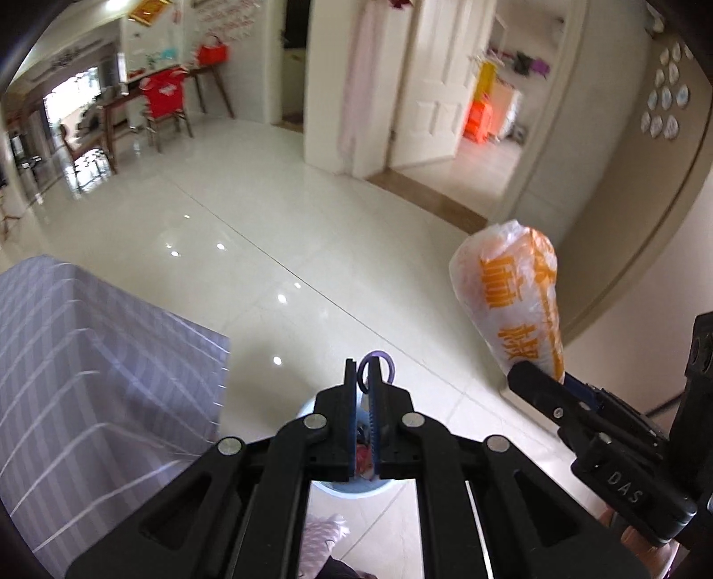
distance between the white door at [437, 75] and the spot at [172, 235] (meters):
1.824
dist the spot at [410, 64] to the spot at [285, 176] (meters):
1.023
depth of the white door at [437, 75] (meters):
1.264
